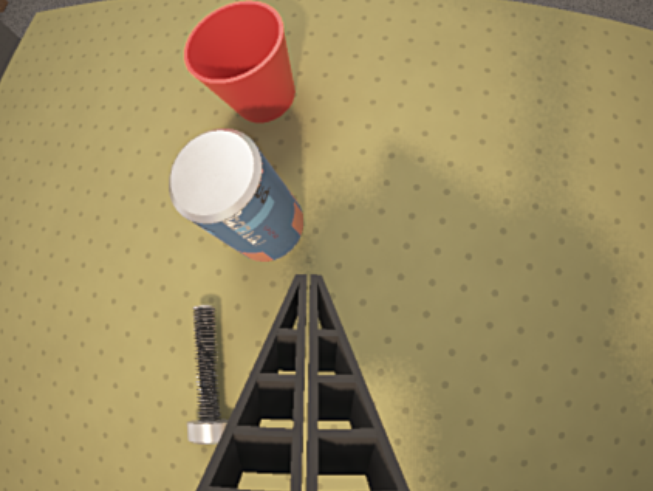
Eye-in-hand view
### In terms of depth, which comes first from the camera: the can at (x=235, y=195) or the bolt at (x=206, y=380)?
can

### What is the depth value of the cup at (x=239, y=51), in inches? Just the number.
15.9

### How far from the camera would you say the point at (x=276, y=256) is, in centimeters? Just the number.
37.5

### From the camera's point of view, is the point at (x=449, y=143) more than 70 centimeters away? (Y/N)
N

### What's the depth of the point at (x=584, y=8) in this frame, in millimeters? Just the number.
1117

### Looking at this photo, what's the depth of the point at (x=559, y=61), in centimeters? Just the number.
38.3

